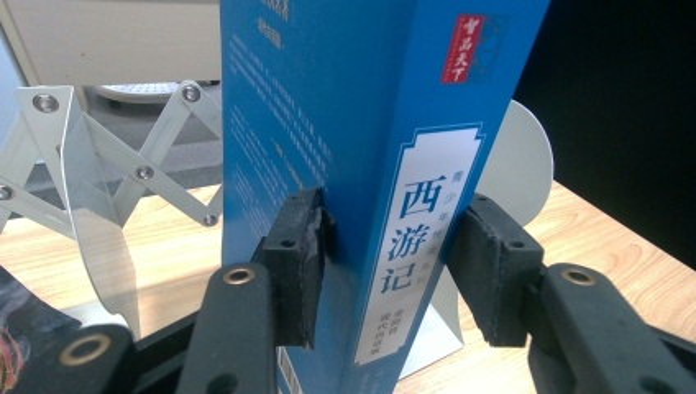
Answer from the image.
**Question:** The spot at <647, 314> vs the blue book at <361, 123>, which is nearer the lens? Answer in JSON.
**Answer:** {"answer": "blue book at <361, 123>"}

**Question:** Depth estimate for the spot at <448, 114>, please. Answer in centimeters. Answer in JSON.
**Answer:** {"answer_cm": 6.7}

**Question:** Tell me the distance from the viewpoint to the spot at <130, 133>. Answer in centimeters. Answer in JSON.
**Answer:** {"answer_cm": 153.8}

